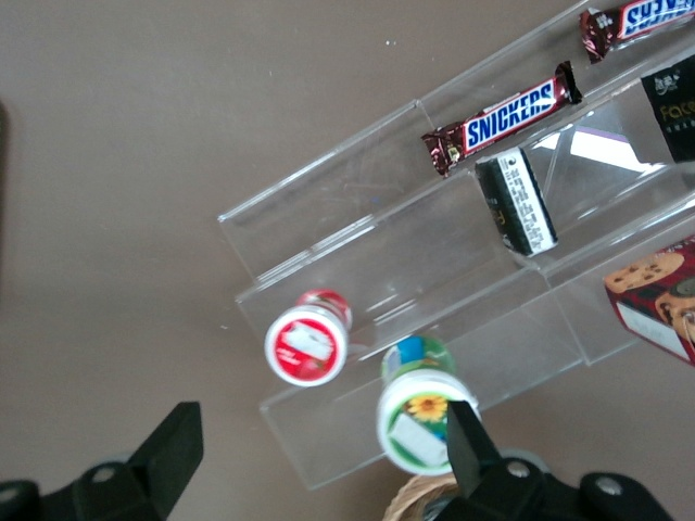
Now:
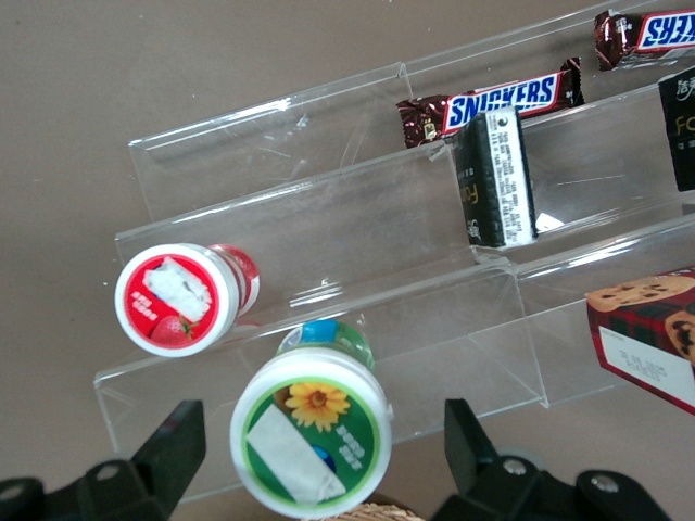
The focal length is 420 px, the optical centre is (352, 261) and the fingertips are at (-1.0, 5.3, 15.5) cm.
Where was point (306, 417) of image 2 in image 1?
[423, 416]
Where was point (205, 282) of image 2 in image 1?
[325, 333]
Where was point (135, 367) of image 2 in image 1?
[288, 395]
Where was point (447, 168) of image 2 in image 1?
[475, 188]
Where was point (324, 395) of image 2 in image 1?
[431, 401]
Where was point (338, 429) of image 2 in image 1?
[444, 420]
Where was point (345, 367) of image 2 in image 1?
[438, 381]
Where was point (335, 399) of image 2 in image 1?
[438, 403]
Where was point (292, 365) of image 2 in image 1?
[406, 387]
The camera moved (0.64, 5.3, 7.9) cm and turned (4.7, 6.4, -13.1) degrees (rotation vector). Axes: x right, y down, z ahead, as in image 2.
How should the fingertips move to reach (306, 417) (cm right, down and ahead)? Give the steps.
Same point in image 1: (423, 416)
Lens distortion: small
Corrected for the turn = (423, 416) rotated by (-4.7, -6.4, 13.1) degrees = (336, 462)
Parallax in y = 462 - 417 = 45 px
Pixels from centre = 462 - 261 = 201 px
Depth = (focal length * move down - pixels from centre * move ahead) / parallax = (420 * 5.3 - 201 * 7.9) / 45 = (2226 - 1587.9) / 45 = 638.1 / 45 = 14.2 cm
Right of the camera = (x - centre x) * depth / focal length = (306 - 352) * 14.2 / 420 = -1.6 cm
Down from the camera = (y - centre y) * depth / focal length = (417 - 261) * 14.2 / 420 = 5.3 cm
Offset = (right, down, depth) - fingertips = (-1.6, 5.3, 14.2) - (-1.0, 5.3, 15.5) = (-0.6, 0.0, -1.3) cm
Between the fingers? yes
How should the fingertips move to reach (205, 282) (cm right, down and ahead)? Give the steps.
Same point in image 1: (325, 333)
Lens distortion: small
Corrected for the turn = (325, 333) rotated by (-4.7, -6.4, 13.1) degrees = (257, 356)
Parallax in y = 356 - 282 = 74 px
Pixels from centre = 356 - 261 = 95 px
Depth = (focal length * move down - pixels from centre * move ahead) / parallax = (420 * 5.3 - 95 * 7.9) / 74 = (2226 - 750.5) / 74 = 1475.5 / 74 = 19.9 cm
Right of the camera = (x - centre x) * depth / focal length = (205 - 352) * 19.9 / 420 = -7.0 cm
Down from the camera = (y - centre y) * depth / focal length = (282 - 261) * 19.9 / 420 = 1.0 cm
Offset = (right, down, depth) - fingertips = (-7.0, 1.0, 19.9) - (-1.0, 5.3, 15.5) = (-6.0, -4.3, 4.4) cm
Between the fingers? no
